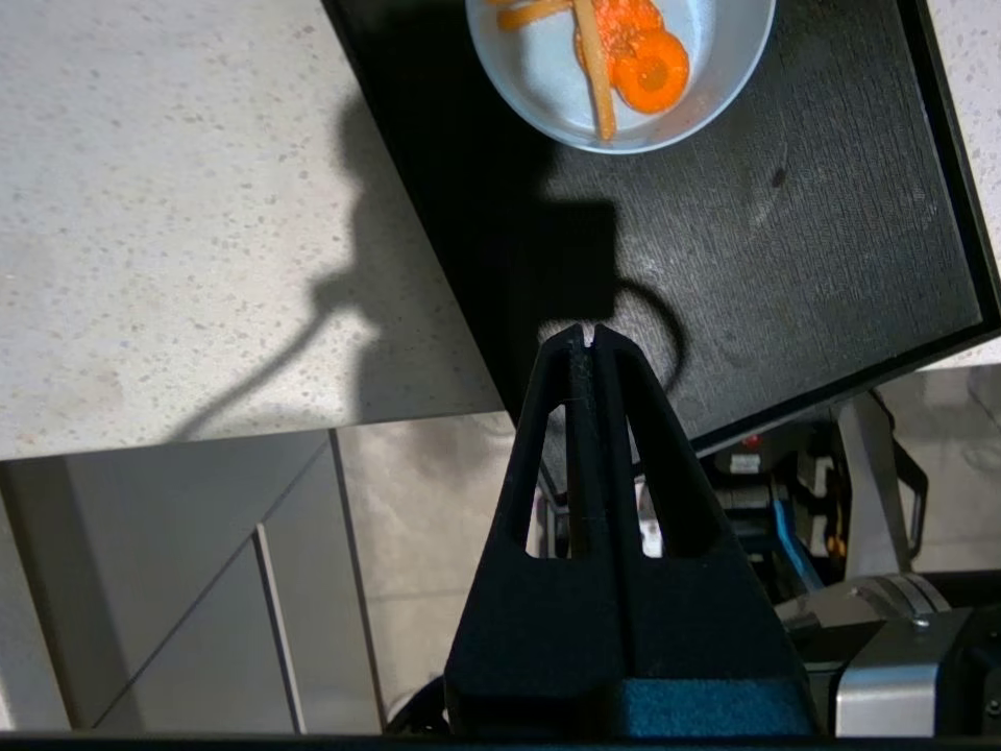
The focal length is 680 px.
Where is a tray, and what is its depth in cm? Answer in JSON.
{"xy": [801, 240], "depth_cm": 33.2}
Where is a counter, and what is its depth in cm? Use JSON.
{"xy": [124, 209], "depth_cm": 32.1}
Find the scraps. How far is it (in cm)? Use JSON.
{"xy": [629, 56], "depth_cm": 29.8}
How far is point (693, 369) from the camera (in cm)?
34.4
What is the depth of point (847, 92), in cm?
31.6
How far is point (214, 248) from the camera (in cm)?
32.7
